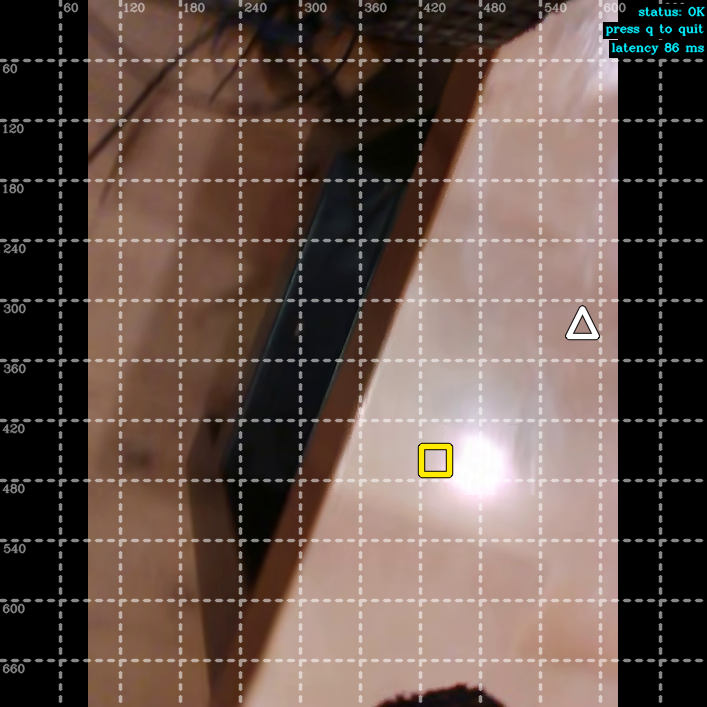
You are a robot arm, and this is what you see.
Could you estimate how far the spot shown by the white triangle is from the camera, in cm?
27.9 cm
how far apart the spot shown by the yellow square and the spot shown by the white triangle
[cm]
8.4 cm
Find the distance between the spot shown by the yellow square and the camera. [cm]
27.1 cm
